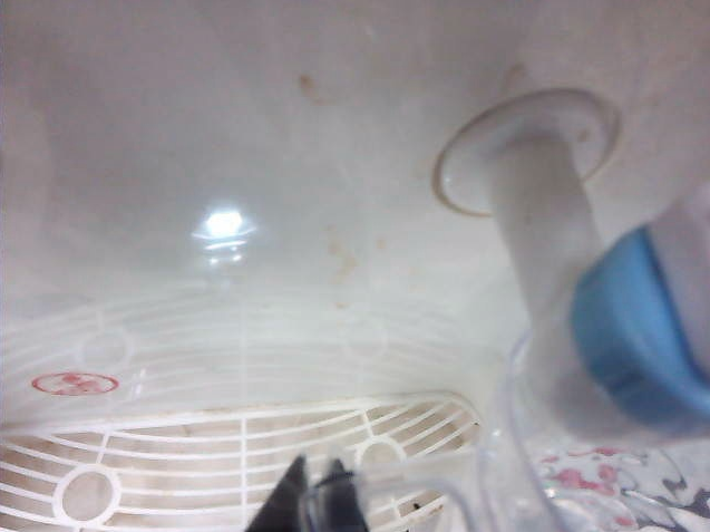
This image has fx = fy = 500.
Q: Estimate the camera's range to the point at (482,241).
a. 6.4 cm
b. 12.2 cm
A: b
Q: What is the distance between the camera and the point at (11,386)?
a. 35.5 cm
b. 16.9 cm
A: b
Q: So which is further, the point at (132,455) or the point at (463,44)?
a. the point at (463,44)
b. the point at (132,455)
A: b
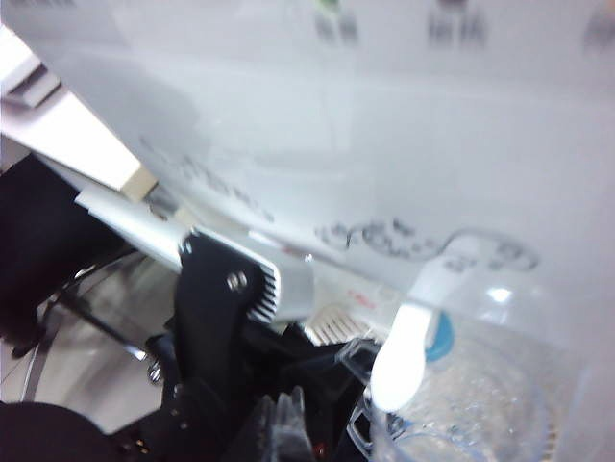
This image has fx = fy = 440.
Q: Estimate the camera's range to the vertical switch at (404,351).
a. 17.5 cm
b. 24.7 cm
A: a
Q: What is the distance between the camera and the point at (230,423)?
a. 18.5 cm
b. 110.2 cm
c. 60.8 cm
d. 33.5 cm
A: a
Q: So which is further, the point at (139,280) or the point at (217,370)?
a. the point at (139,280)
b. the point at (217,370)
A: a
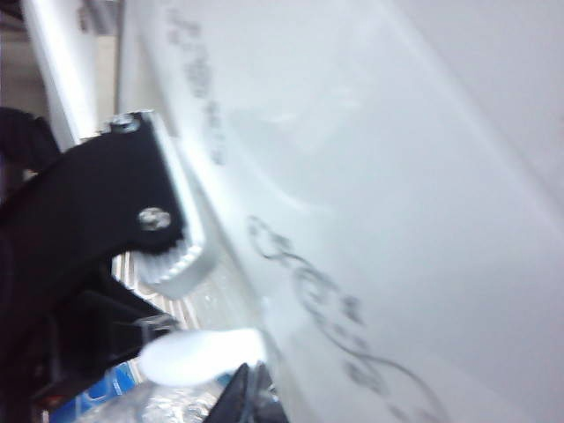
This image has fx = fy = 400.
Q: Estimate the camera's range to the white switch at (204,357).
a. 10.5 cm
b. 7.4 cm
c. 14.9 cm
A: c
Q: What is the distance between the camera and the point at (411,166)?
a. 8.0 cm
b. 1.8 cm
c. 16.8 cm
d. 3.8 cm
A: a
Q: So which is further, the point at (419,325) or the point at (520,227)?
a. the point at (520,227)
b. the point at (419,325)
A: b
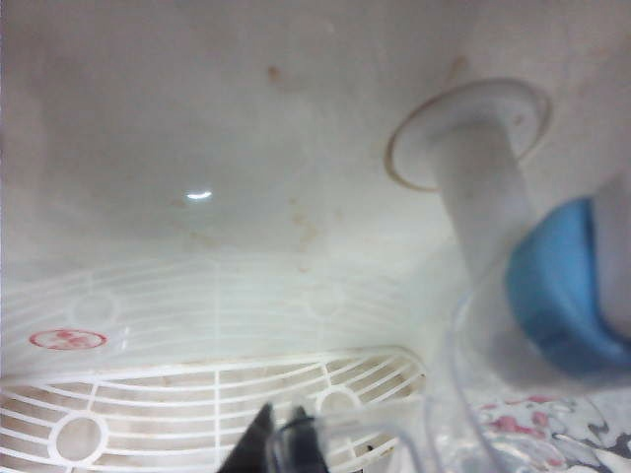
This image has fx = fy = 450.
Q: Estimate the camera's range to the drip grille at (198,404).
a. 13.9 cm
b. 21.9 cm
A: b
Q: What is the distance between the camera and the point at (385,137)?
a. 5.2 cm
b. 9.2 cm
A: b
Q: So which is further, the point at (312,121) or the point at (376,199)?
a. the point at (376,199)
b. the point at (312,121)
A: a
